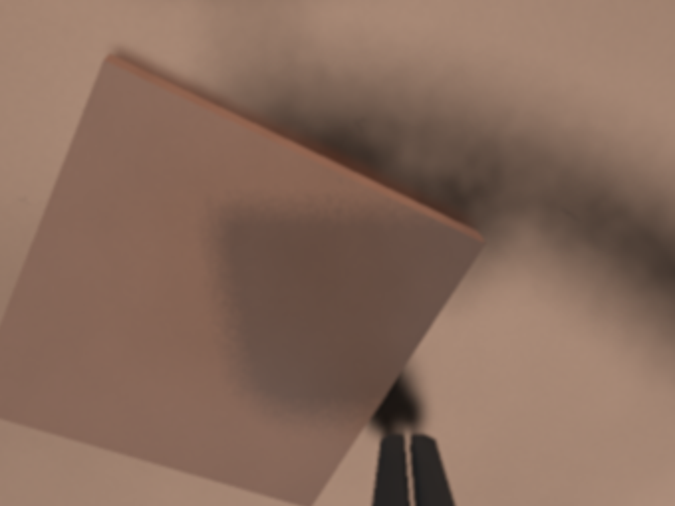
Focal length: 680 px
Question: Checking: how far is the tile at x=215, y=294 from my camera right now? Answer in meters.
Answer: 0.098 m

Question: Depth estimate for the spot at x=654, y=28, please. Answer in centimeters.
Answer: 9.2 cm

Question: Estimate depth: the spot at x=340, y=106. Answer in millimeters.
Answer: 93 mm

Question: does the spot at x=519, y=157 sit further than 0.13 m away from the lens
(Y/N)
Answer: N

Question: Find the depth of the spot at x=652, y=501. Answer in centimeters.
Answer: 13.4 cm

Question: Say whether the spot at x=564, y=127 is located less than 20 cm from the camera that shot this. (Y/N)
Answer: Y

